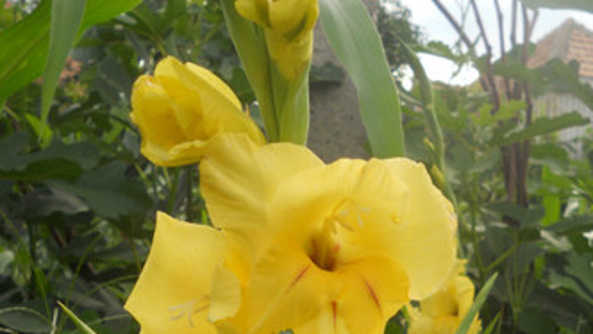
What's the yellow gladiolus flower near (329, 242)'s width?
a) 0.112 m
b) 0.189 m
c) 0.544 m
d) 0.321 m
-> a) 0.112 m
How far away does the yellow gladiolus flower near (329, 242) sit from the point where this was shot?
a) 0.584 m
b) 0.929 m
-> a) 0.584 m
